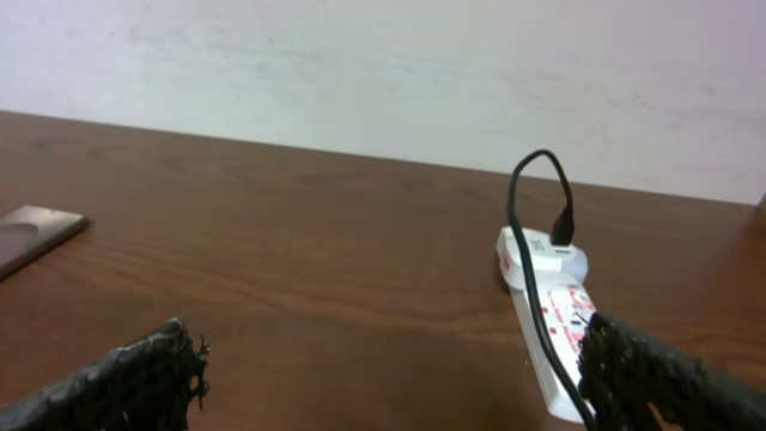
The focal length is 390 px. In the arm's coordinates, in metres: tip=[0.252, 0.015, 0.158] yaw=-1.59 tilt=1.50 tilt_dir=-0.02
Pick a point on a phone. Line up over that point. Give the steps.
Phone: pixel (36, 228)
Going straight down, the gripper lands: below the image
Gap right in the image ≈ -0.329 m
Gap up in the image ≈ 0.255 m
Image right, in the arm's axes = (cos(yaw), sin(yaw)) = (cos(-1.59), sin(-1.59)) = (-0.019, -1.000)
Image up, in the arm's axes = (-sin(yaw), cos(yaw)) = (1.000, -0.019)
Move = gap right × image right + gap up × image up = -0.329 × (-0.019, -1.000) + 0.255 × (1.000, -0.019) = (0.261, 0.324) m
Target = tip + move = (0.252, 0.015) + (0.261, 0.324) = (0.513, 0.339) m
Distance to move = √(0.261² + 0.324²) = 0.416 m
Already lined up (within 0.02 m)? 0.416 ≥ 0.02, so no
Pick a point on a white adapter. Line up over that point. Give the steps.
White adapter: pixel (559, 262)
Going straight down, the gripper lands: below the image
Gap right in the image ≈ 0.159 m
Gap up in the image ≈ 0.203 m
Image right, in the arm's axes = (cos(yaw), sin(yaw)) = (cos(-1.59), sin(-1.59)) = (-0.019, -1.000)
Image up, in the arm's axes = (-sin(yaw), cos(yaw)) = (1.000, -0.019)
Move = gap right × image right + gap up × image up = 0.159 × (-0.019, -1.000) + 0.203 × (1.000, -0.019) = (0.200, -0.163) m
Target = tip + move = (0.252, 0.015) + (0.200, -0.163) = (0.452, -0.148) m
Distance to move = √(0.200² + (-0.163)²) = 0.258 m
Already lined up (within 0.02 m)? 0.258 ≥ 0.02, so no
